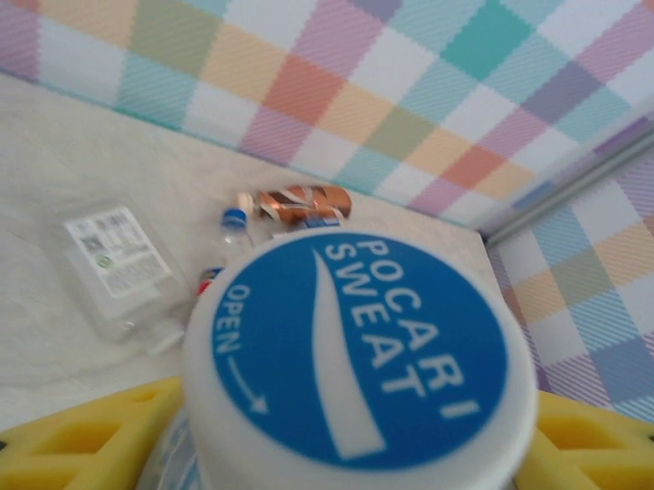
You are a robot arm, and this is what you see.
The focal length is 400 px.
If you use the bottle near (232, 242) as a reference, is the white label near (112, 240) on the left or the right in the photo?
left
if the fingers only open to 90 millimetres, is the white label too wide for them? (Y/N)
N
